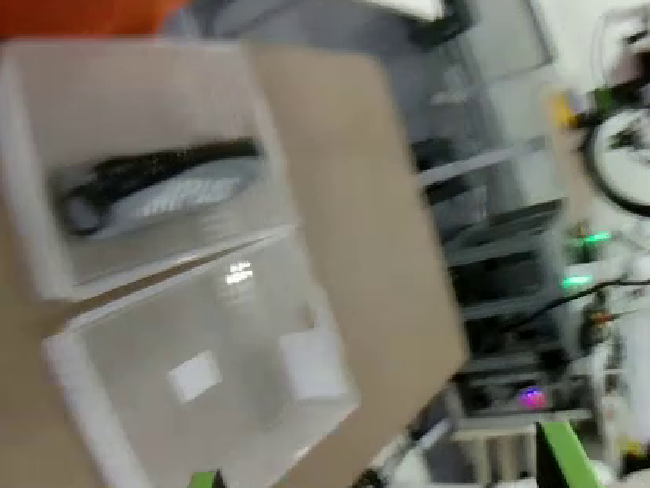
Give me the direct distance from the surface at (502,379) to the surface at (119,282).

254 centimetres.

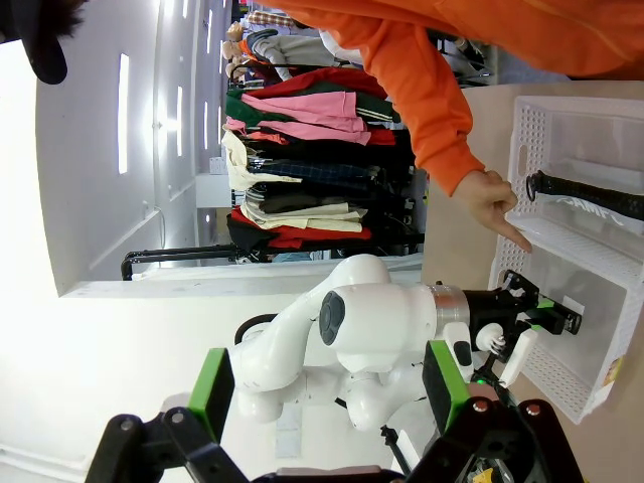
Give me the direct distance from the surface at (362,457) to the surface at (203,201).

538 centimetres.

